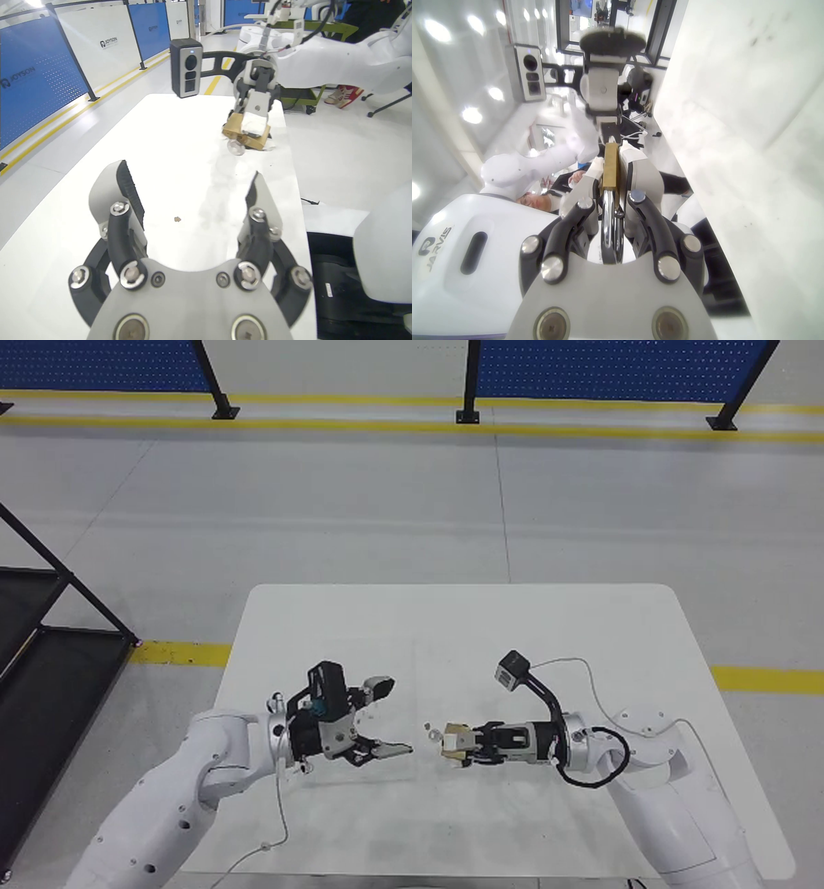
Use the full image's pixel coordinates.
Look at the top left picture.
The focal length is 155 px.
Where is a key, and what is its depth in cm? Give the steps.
Location: (234, 146)
Edge pixels: (227, 142), (243, 154)
Size in pixels = √((243 - 227)² + (154 - 142)²) = 20 px
Physical size ≈ 2.0 cm
Depth = focal length × physical size / size in pixels = 155 × 2.0 / 20 = 15.5 cm
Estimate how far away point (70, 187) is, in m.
0.384
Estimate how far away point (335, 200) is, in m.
0.983
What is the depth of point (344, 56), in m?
0.263
